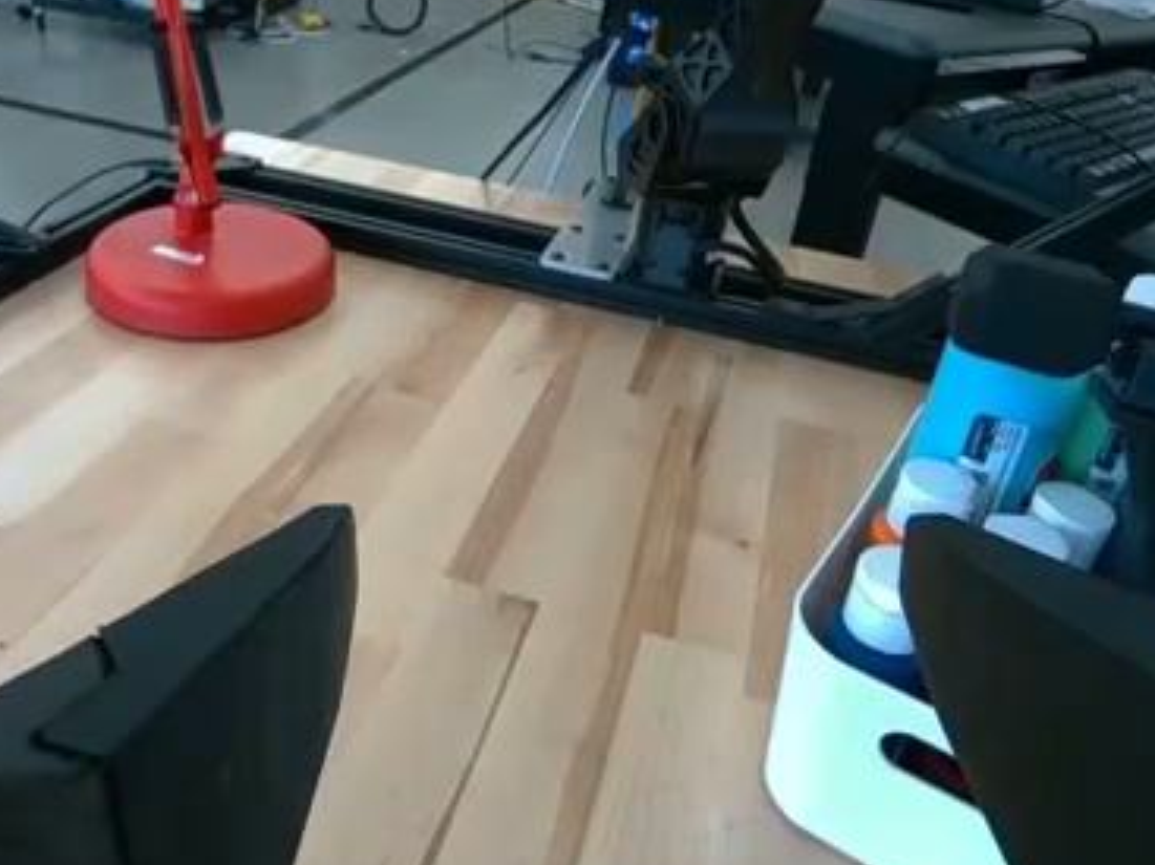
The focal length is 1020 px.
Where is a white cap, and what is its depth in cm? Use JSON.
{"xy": [1068, 504], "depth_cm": 33.6}
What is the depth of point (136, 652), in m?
0.07
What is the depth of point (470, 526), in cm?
46.5
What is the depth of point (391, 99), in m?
3.77
